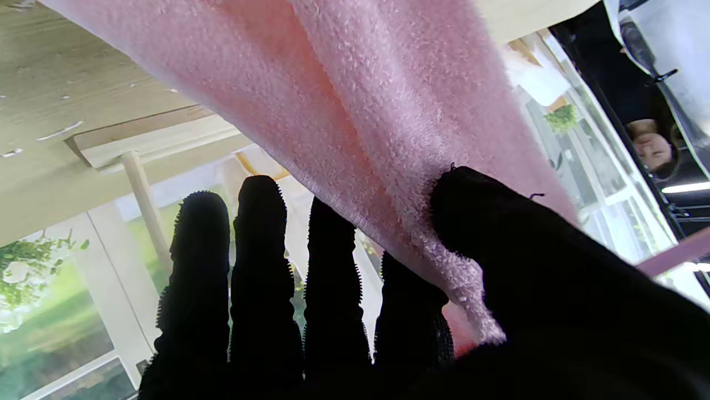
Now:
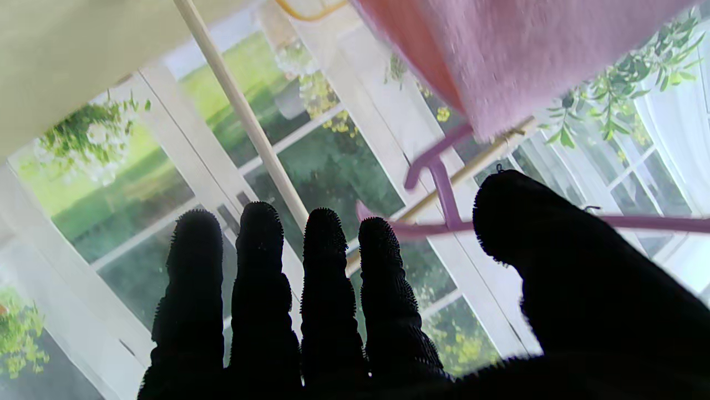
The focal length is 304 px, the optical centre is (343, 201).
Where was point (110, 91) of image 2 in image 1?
[47, 230]
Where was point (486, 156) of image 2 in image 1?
hidden
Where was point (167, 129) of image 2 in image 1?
[100, 271]
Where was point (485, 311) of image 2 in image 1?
out of view
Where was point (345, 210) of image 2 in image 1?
hidden
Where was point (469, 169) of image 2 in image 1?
hidden
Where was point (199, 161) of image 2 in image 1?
[128, 307]
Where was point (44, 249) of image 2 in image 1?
out of view
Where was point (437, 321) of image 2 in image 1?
out of view
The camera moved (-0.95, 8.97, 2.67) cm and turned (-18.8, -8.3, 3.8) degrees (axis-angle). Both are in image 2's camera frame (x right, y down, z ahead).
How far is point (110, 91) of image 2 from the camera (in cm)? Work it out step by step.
Match in image 1: (47, 230)
Lens distortion: small
Without the rotation = (47, 230) rotated by (18.8, 8.3, -3.8) degrees = (119, 148)
Parallax in y = 148 - 91 = 57 px
Pixels from centre = 148 - 201 = -53 px
Depth = (focal length × move down - pixels from centre × move ahead) / parallax = (304 × 8.97 - (-53) × 2.67) / 57 = (2726.88 - (-141.51)) / 57 = 2868.39 / 57 = 50.3 cm
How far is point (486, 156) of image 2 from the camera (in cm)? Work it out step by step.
Match in image 1: hidden, so can't triangulate
Estimated depth ≈ 38.2 cm
